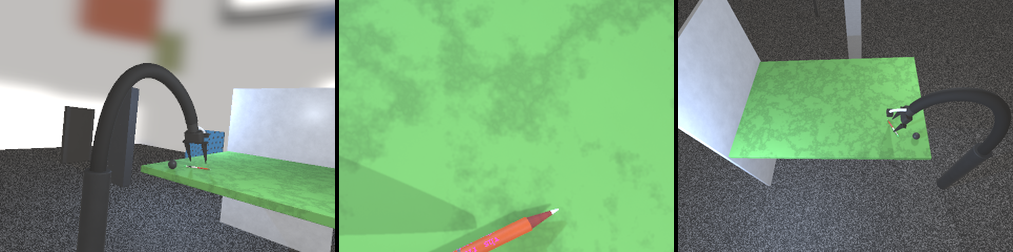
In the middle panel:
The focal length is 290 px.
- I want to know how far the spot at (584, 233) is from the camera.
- 14.4cm
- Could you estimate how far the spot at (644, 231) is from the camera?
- 15.0cm
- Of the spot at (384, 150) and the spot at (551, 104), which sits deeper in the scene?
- the spot at (551, 104)
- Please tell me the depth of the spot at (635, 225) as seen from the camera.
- 15.0cm
